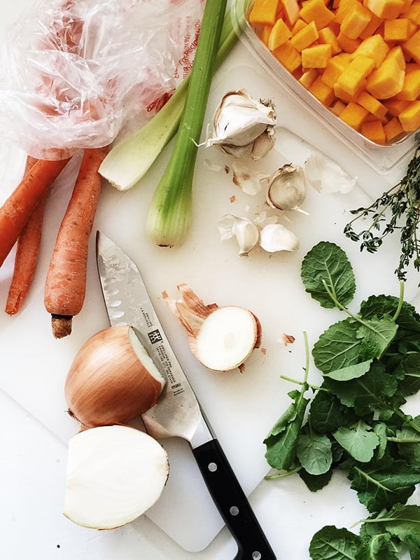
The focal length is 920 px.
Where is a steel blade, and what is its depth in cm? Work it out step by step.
Pixel: (155, 342)
Edges: (98, 231), (194, 445)
Span in pixels = √((194 - 98)² + (445 - 231)²) = 235 px
Actual span ≈ 17.9 cm
Depth = focal length · actual span / span in pixels = 920 · 17.9 / 235 = 70.1 cm
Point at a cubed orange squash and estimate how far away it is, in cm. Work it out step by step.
Pixel: (355, 75)
Edges: (344, 92), (367, 57)
Span in pixels = √((367 - 344)² + (92 - 57)²) = 42 px
Actual span ≈ 3.1 cm
Depth = focal length · actual span / span in pixels = 920 · 3.1 / 42 = 67.9 cm
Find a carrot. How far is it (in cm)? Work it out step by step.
Pixel: (73, 247)
Edges: (55, 337), (93, 149)
Span in pixels = √((93 - 55)² + (337 - 149)²) = 192 px
Actual span ≈ 14.5 cm
Depth = focal length · actual span / span in pixels = 920 · 14.5 / 192 = 69.5 cm
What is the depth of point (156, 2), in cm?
70.8
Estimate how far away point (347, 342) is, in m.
0.696
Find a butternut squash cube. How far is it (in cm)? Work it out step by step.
Pixel: (373, 49)
Edges: (357, 47), (388, 50)
Span in pixels = √((388 - 357)² + (50 - 47)²) = 31 px
Actual span ≈ 2.4 cm
Depth = focal length · actual span / span in pixels = 920 · 2.4 / 31 = 71.2 cm
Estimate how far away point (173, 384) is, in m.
0.694
